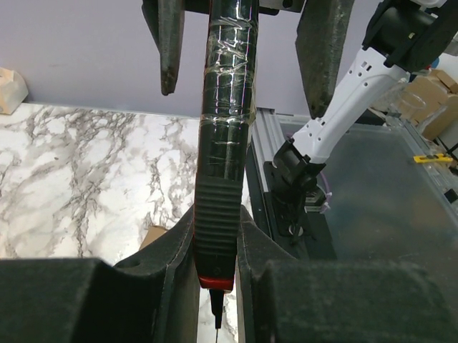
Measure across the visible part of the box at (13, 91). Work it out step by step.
Actual span: about 9.2 cm
Edges: (13, 71), (13, 110)
Span in pixels = 110 - 71 = 39 px
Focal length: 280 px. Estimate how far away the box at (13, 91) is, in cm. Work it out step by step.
Depth = focal length * actual span / span in pixels = 280 * 9.2 / 39 = 66.1 cm
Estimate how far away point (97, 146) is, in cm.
61.7
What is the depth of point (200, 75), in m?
0.715
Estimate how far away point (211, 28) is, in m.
0.096
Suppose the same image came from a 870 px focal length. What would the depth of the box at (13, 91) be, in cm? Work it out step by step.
Depth = focal length * actual span / span in pixels = 870 * 9.2 / 39 = 205.2 cm
